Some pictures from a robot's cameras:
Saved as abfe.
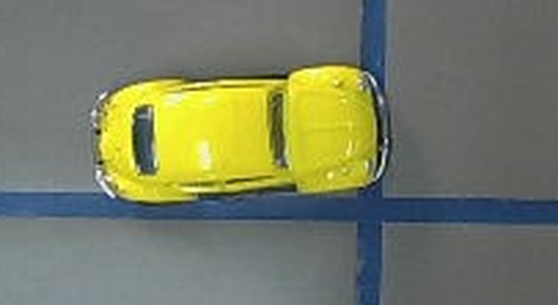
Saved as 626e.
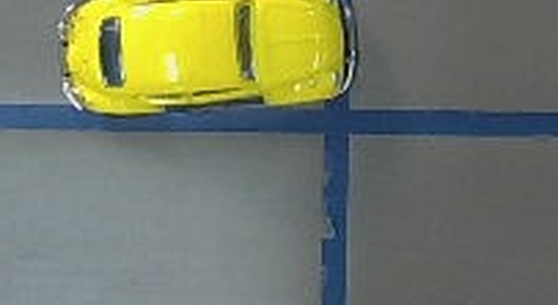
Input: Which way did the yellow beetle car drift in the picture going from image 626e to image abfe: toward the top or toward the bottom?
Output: toward the bottom
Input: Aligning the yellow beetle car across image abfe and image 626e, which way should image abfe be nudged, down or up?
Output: up
